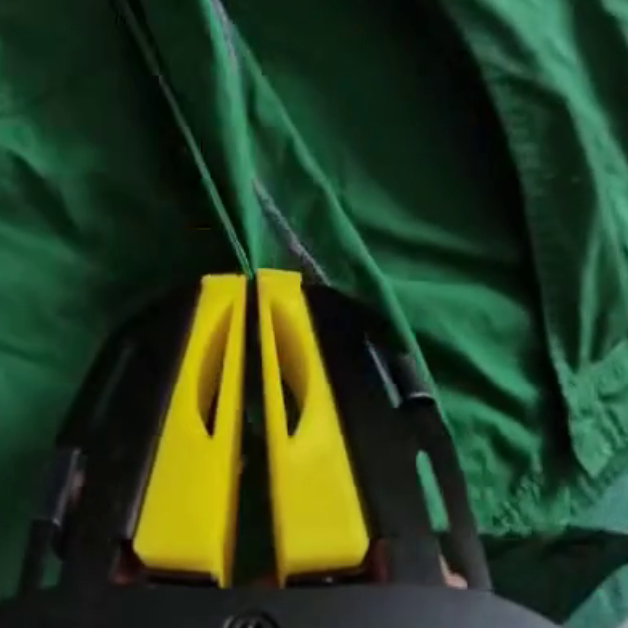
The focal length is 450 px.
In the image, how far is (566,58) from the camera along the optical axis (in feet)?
1.05

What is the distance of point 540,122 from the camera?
240 millimetres

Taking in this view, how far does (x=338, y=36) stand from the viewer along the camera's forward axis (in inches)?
10.09

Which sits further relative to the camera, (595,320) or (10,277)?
(595,320)

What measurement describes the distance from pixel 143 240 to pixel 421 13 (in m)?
0.24

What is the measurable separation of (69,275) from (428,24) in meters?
0.28

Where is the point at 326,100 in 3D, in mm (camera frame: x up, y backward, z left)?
(125, -247, -9)

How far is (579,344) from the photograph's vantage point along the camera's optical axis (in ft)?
0.88

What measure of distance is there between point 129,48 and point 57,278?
14.1cm

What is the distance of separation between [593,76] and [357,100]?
0.810ft

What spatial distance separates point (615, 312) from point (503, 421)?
0.12 metres

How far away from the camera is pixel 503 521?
25.8 cm

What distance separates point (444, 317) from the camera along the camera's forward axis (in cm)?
25.0

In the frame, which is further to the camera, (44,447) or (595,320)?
(595,320)

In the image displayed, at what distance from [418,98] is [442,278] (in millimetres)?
115

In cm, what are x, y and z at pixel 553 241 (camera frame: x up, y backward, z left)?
(4.3, -25.9, -15.0)

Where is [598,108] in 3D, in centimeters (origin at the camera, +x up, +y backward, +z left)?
(17.0, -32.1, -24.7)

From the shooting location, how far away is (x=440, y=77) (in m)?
0.27

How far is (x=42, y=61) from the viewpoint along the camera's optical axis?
0.21 metres

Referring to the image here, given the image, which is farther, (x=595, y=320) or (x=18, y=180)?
(x=595, y=320)

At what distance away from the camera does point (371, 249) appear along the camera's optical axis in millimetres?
245
